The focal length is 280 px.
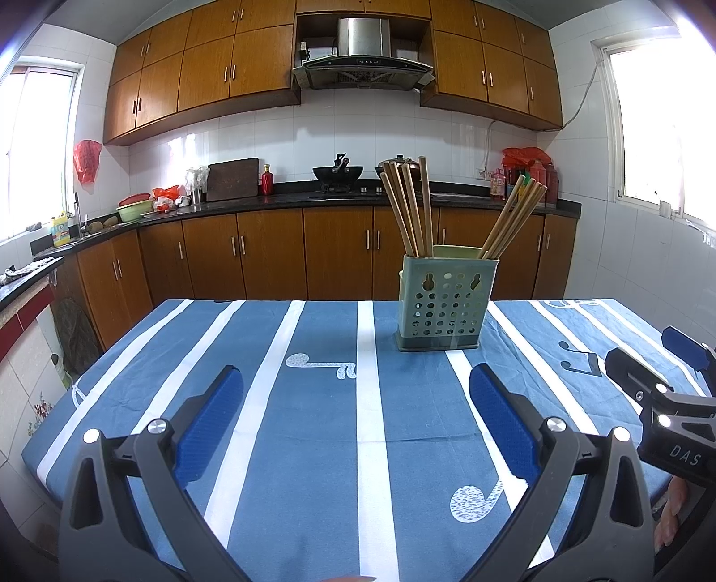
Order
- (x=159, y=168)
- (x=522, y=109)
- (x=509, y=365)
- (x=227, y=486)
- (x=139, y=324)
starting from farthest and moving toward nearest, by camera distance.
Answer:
(x=159, y=168), (x=522, y=109), (x=139, y=324), (x=509, y=365), (x=227, y=486)

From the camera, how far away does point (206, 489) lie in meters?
0.176

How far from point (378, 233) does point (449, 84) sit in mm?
1145

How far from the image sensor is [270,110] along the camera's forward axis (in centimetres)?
166.5

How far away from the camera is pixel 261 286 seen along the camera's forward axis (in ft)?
5.189

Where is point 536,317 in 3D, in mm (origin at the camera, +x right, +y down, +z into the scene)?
(376, 53, 488)

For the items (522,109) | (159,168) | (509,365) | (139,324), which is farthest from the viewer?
(159,168)

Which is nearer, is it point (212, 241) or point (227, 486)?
point (227, 486)

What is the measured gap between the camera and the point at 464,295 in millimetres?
365

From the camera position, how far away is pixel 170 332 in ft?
1.380

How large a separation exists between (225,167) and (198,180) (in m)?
0.233

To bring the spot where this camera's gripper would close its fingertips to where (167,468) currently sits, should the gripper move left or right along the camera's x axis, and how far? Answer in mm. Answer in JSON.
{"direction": "left", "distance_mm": 49}

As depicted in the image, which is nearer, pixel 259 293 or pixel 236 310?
pixel 236 310

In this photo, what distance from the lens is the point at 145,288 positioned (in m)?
1.480

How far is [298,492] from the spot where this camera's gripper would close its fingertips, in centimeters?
16.3

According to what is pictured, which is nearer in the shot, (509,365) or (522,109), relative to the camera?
(509,365)

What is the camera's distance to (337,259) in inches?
61.24

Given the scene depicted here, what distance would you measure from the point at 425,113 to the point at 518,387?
82.48 inches

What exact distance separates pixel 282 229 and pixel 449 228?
96.1 cm

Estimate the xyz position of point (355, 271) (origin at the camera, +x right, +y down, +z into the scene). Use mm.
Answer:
(-12, -120, 1591)

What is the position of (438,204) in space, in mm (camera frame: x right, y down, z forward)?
(462, -500, 1464)

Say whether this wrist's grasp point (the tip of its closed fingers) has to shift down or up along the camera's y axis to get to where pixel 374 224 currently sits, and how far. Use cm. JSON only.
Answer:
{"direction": "up", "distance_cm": 40.7}

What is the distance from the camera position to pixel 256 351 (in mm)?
394

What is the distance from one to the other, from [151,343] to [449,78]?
2018 mm

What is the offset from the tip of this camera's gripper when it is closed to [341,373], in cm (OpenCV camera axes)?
(-2.1, 7.3, 22.3)

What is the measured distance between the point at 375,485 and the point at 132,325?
1.831 m

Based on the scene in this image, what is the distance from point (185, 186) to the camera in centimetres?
172.0
